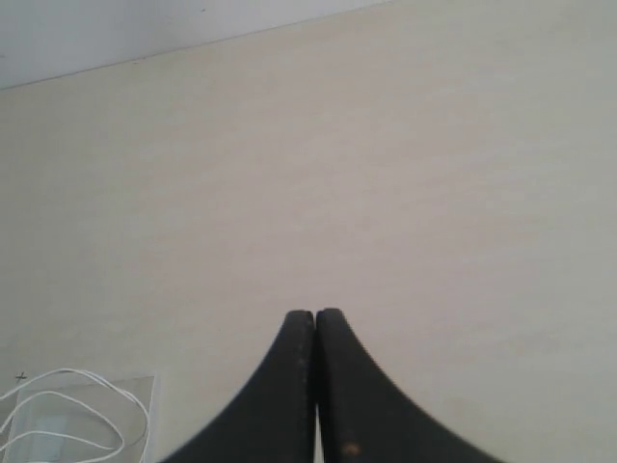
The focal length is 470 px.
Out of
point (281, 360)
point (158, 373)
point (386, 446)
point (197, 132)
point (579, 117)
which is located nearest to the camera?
point (386, 446)

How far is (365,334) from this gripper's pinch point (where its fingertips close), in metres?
0.256

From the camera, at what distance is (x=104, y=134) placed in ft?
1.820

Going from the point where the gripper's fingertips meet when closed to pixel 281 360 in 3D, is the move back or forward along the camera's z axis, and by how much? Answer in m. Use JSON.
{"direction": "back", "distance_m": 0.029}

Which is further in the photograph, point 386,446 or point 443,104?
point 443,104

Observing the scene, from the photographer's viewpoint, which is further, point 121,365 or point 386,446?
point 121,365

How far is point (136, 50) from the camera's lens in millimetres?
622

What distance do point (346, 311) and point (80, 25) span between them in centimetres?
47.8

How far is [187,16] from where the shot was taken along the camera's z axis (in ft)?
1.941

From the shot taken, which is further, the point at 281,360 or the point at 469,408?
the point at 469,408

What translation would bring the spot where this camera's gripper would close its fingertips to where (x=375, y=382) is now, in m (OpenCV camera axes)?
(0.010, -0.004, -0.038)

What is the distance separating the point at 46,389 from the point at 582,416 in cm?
39.7

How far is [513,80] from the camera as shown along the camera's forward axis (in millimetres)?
486

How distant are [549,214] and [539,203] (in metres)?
0.013

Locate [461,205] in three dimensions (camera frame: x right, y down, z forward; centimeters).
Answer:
(13.4, -0.6, 41.4)

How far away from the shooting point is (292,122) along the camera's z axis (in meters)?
0.511

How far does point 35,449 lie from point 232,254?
0.686 ft

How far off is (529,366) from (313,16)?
473 millimetres

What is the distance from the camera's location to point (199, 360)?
0.379 meters

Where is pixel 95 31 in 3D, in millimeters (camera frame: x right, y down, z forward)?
(-260, -223, 591)

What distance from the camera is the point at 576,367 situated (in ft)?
1.075

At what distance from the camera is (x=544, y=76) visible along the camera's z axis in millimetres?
482

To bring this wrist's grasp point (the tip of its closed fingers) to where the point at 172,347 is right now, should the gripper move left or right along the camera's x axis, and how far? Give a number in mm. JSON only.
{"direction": "left", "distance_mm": 111}

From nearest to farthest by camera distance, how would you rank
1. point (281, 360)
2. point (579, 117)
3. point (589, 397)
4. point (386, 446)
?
point (386, 446)
point (281, 360)
point (589, 397)
point (579, 117)

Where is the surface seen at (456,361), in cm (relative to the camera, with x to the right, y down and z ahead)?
(10.7, 10.7, 34.3)

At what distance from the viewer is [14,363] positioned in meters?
0.407

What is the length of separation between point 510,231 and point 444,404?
15.1cm
